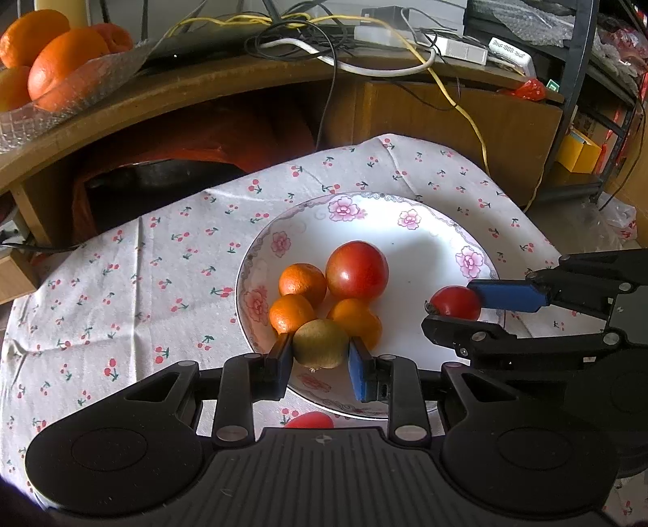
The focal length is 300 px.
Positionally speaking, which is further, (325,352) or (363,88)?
(363,88)

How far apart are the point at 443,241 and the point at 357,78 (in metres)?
0.220

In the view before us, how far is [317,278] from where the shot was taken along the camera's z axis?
0.188 metres

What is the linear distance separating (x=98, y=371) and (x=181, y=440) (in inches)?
7.04

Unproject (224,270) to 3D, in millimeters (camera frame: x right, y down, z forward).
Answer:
(-78, -2, 232)

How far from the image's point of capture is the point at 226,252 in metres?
0.245

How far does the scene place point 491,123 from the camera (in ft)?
1.140

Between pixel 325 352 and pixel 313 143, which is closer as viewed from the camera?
pixel 325 352

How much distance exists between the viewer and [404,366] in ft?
0.311

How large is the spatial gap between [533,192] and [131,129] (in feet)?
2.299

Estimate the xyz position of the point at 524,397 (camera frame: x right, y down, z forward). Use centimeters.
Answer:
(5.6, 3.4, 6.5)

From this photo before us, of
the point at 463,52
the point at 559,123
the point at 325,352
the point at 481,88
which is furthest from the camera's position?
the point at 559,123

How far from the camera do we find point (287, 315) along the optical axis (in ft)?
0.545

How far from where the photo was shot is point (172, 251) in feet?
0.801

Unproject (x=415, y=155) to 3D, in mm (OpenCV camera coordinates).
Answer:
(103, -131, 309)

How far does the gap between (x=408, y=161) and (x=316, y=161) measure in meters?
0.102

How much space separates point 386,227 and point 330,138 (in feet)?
0.802

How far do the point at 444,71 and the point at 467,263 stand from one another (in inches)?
9.86

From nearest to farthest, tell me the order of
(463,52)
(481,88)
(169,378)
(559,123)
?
(169,378) < (481,88) < (463,52) < (559,123)

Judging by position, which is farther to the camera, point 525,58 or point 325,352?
point 525,58

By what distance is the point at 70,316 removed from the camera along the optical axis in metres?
0.194

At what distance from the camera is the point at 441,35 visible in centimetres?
37.7

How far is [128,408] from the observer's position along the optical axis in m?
0.060
